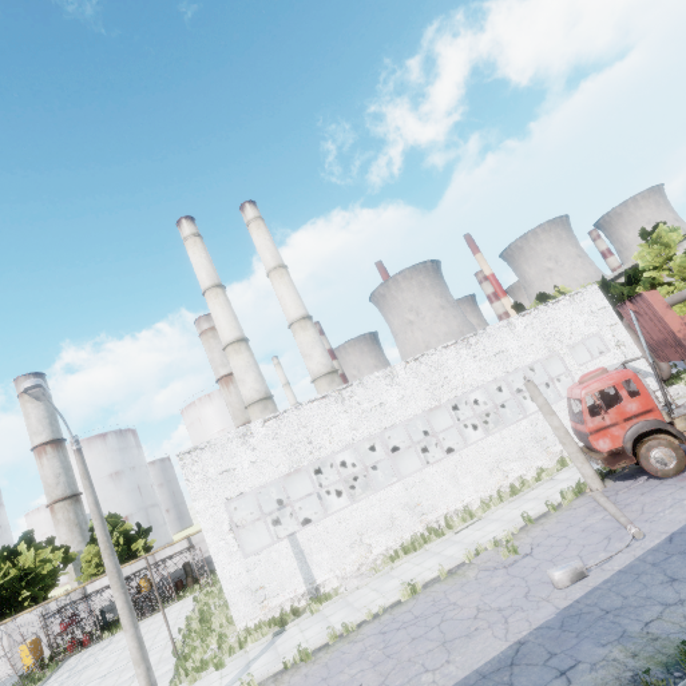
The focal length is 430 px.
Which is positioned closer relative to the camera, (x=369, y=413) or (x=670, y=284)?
(x=369, y=413)

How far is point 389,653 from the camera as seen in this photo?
36.4ft

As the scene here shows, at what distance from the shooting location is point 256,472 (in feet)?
62.2

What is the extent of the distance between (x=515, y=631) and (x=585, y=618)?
4.92ft

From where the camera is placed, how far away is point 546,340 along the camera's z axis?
83.8 feet

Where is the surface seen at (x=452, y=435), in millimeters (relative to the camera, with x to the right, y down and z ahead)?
(8635, 7513, 34912)

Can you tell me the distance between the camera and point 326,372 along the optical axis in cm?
4130

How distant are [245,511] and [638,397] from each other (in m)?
29.4

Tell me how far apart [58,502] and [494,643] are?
85.5m

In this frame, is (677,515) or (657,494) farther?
(657,494)

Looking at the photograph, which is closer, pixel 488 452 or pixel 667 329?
pixel 667 329

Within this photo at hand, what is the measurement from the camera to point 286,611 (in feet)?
54.9

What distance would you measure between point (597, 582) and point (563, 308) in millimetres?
19209

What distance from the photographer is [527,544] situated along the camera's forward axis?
46.8 ft

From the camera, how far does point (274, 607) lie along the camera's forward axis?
17353 mm

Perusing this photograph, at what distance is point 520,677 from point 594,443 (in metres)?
9.37

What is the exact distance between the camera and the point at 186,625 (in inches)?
831

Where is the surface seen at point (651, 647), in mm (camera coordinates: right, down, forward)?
(5369, 5367, 7781)

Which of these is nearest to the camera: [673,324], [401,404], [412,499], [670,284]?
[673,324]

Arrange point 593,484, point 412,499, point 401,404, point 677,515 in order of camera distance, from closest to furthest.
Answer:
point 677,515, point 593,484, point 412,499, point 401,404

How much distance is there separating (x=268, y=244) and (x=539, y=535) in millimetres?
37625

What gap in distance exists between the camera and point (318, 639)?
1368 cm

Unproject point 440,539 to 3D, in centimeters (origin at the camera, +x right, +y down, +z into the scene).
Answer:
(407, 841, 1832)
